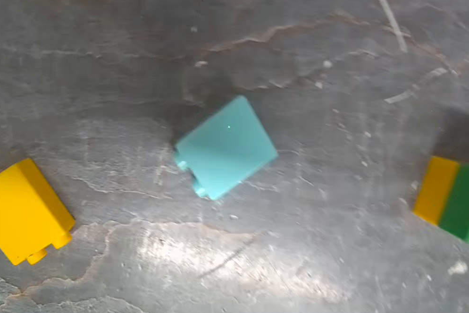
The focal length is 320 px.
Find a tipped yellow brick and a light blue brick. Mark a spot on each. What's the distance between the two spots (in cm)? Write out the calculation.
Tipped yellow brick: pixel (18, 211), depth ~ 15.0 cm
Light blue brick: pixel (226, 147), depth ~ 15.0 cm
Offset in the image plane ~ 10.3 cm
Depth offset = 15.0 - 15.0 = 0.0 cm
Distance = sqrt(offset in the image plane**2 + depth offset**2) = sqrt(10.3**2 + 0.0**2) = 10.3 cm
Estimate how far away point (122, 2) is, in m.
0.145
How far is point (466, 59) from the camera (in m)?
0.161
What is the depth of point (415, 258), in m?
0.189
